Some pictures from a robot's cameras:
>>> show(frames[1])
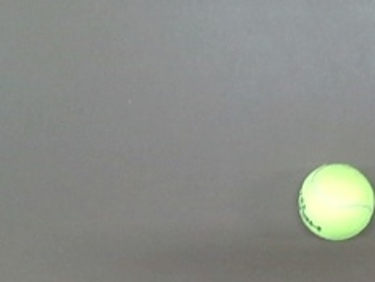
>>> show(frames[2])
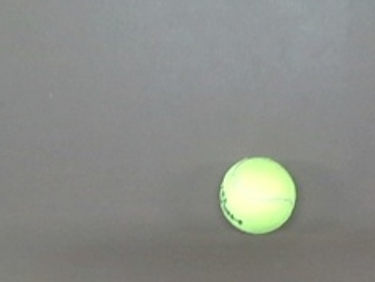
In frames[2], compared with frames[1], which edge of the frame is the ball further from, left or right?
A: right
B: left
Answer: A
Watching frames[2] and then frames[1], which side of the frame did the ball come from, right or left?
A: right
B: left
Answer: B
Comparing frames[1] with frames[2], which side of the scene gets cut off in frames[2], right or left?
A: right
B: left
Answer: B
